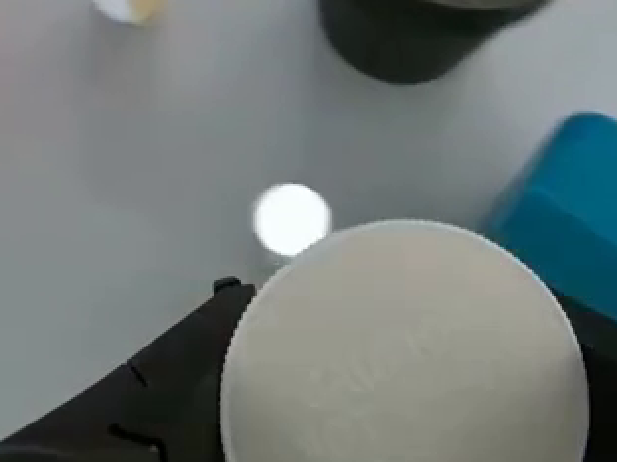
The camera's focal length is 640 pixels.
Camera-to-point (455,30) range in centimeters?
22.2cm
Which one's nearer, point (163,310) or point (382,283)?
point (382,283)
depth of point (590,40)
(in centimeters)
32.4cm
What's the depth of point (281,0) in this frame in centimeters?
31.8cm
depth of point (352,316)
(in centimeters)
8.1cm
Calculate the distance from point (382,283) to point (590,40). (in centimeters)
29.7cm
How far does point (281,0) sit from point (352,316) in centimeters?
26.8cm
